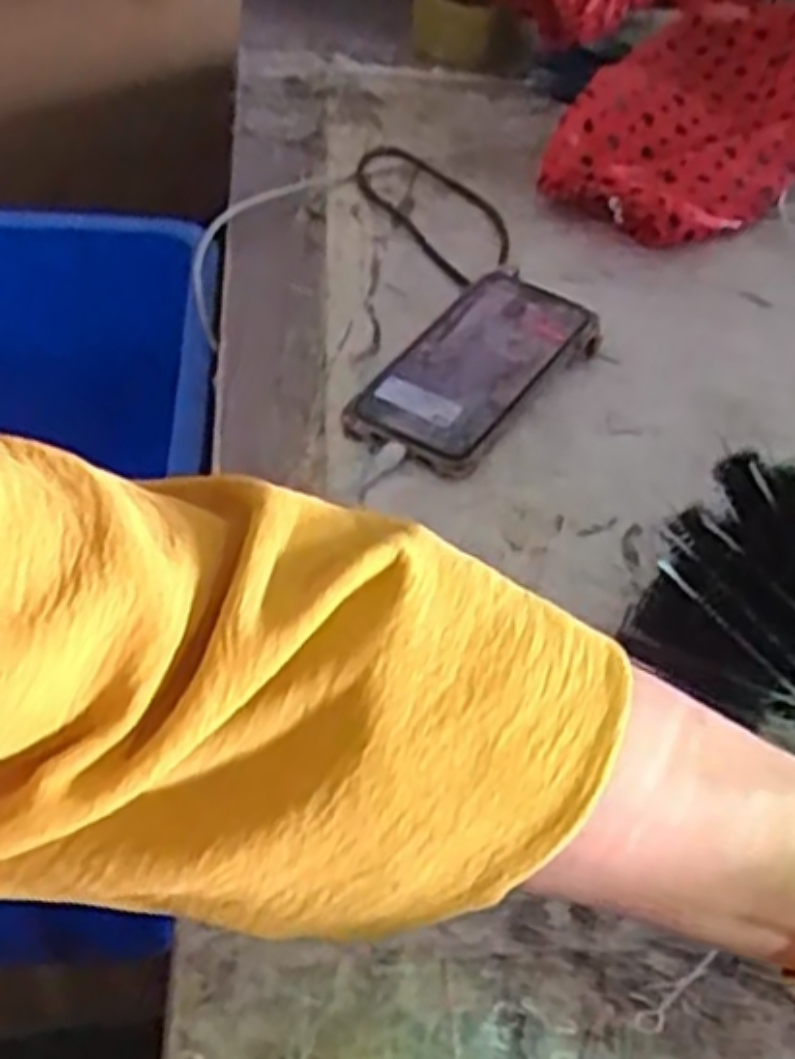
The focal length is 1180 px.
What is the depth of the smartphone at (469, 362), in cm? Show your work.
Edge pixels: (373, 444), (540, 286)
Real span parallel to the image plane ~ 12.4 cm
Span in pixels = sqrt((540 - 373)**2 + (444 - 286)**2) = 230 px
Depth = focal length * real span / span in pixels = 1180 * 12.4 / 230 = 63.6 cm
